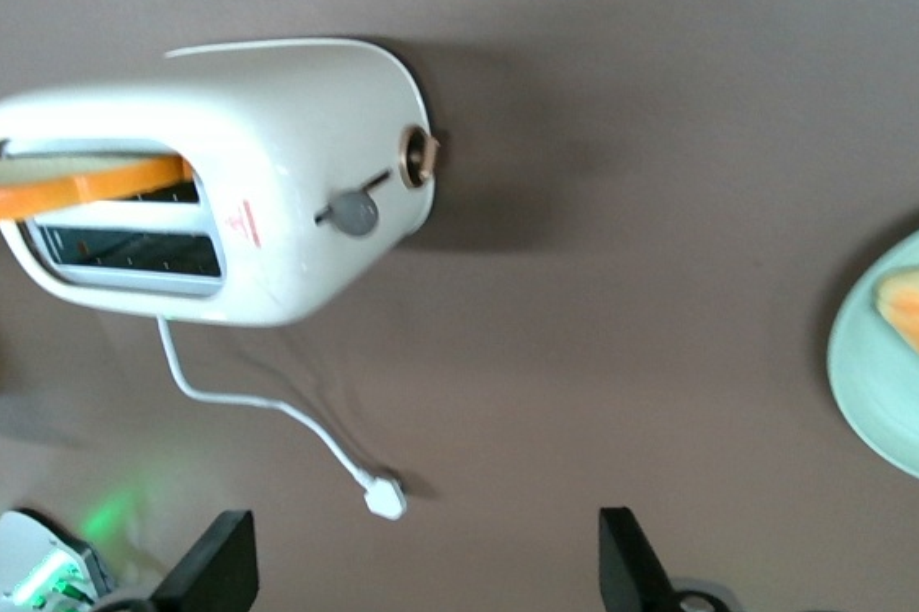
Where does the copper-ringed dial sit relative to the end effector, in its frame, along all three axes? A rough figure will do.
24 mm left, 106 mm up, 247 mm forward.

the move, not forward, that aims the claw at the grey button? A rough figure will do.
47 mm left, 74 mm up.

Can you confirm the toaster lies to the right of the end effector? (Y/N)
N.

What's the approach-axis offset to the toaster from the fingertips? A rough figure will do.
About 146 mm.

